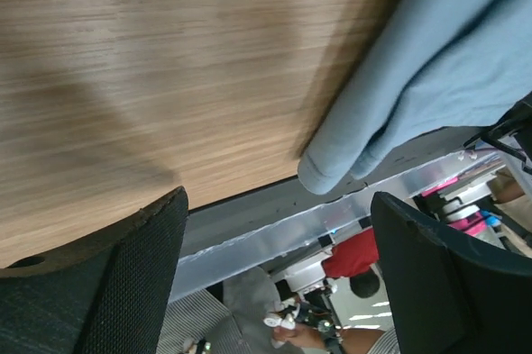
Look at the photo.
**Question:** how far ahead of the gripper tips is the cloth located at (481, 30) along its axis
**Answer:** 2.7 cm

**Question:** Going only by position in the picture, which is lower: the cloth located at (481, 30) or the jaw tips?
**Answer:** the jaw tips

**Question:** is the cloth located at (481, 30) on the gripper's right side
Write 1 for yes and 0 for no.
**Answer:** 1

